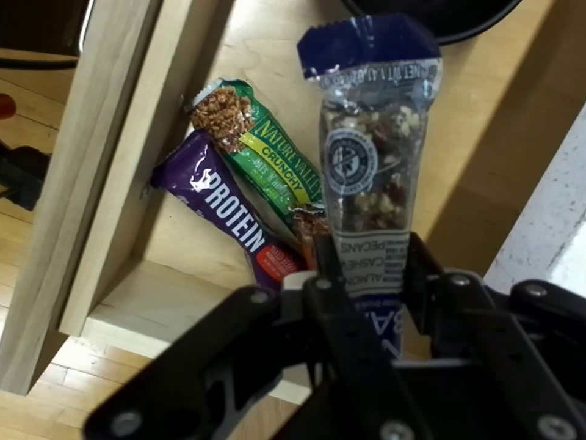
**Question:** Estimate the distance from the camera to the snack bar at [369, 164]. Tell me briefly.
**Answer:** It's roughly 137 millimetres from the lens.

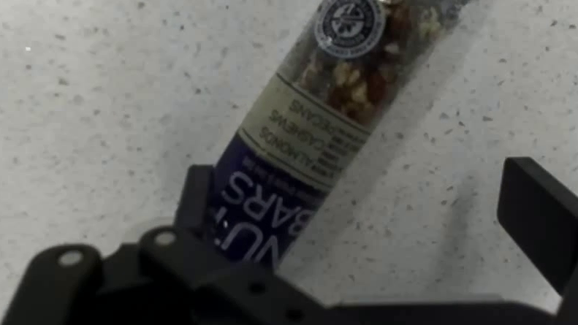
**Question:** Estimate the distance from the camera to the nut bar at [341, 84]. Tell me briefly.
**Answer:** It's roughly 147 millimetres from the lens.

